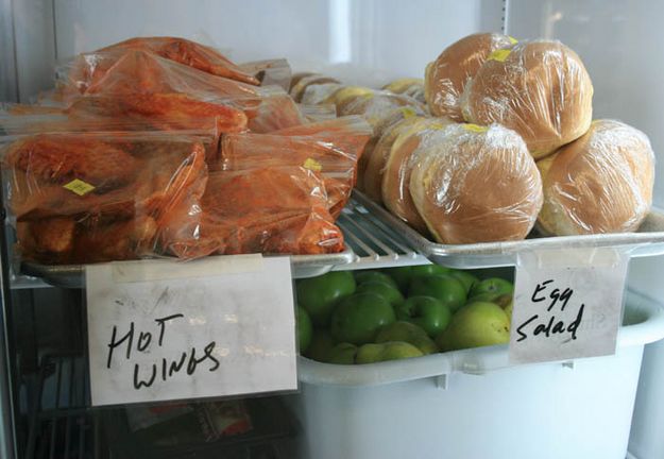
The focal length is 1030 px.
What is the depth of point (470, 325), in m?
1.00
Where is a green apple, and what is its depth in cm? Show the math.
Position in the image: (475, 327)
Endpoints: (436, 340), (507, 318)
Apparent size = √((507 - 436)² + (340 - 318)²) = 74 px
Real size ≈ 7.2 cm
Distance from the camera = focal length · real size / apparent size = 1030 · 7.2 / 74 = 100.2 cm
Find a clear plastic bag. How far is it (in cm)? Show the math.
Position in the image: (259, 215)
Endpoints: (172, 225), (325, 208)
Apparent size = √((325 - 172)² + (225 - 208)²) = 154 px
Real size ≈ 12.2 cm
Distance from the camera = focal length · real size / apparent size = 1030 · 12.2 / 154 = 81.6 cm
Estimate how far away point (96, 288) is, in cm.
76.5
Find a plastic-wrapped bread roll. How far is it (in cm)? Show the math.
Position in the image: (532, 95)
Endpoints: (467, 84), (592, 104)
Apparent size = √((592 - 467)² + (104 - 84)²) = 127 px
Real size ≈ 11.4 cm
Distance from the camera = focal length · real size / apparent size = 1030 · 11.4 / 127 = 92.5 cm
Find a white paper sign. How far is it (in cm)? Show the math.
Position in the image: (190, 329)
Endpoints: (88, 336), (294, 321)
Apparent size = √((294 - 88)² + (336 - 321)²) = 207 px
Real size ≈ 15.7 cm
Distance from the camera = focal length · real size / apparent size = 1030 · 15.7 / 207 = 78.1 cm
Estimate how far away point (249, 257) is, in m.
0.79
